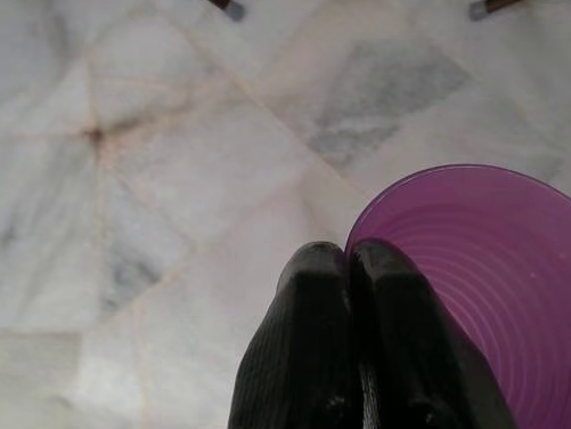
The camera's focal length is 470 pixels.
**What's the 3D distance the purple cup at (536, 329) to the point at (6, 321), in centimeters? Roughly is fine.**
Approx. 82 centimeters.

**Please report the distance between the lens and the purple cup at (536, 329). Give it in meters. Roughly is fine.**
Approx. 0.13 meters.

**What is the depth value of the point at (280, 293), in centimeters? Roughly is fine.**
Approx. 8 centimeters.

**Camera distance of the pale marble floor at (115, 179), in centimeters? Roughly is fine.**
Approx. 76 centimeters.

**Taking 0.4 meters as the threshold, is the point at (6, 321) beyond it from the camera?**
Yes.

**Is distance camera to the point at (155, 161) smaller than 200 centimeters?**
Yes.

